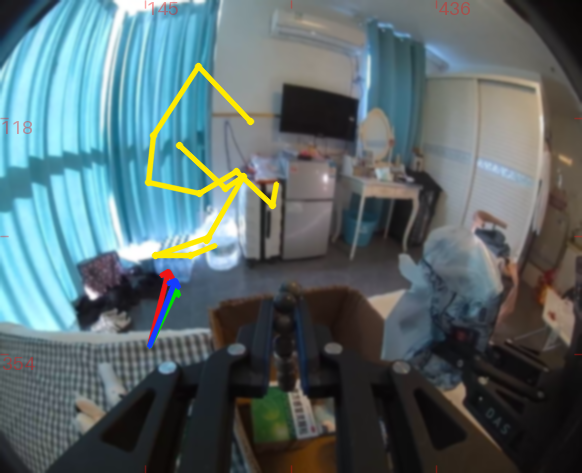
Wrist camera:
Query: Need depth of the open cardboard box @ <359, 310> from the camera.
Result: roughly 33.5 centimetres
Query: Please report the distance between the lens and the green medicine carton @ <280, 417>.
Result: roughly 21.6 centimetres
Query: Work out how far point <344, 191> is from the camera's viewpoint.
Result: roughly 204.4 centimetres
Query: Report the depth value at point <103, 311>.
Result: roughly 104.9 centimetres
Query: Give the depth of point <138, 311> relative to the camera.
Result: roughly 117.2 centimetres
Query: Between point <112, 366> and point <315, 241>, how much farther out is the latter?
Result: roughly 153.2 centimetres
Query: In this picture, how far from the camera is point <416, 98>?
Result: roughly 167.5 centimetres
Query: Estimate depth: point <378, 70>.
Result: roughly 150.1 centimetres
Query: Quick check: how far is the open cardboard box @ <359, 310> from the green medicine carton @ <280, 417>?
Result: roughly 20.3 centimetres
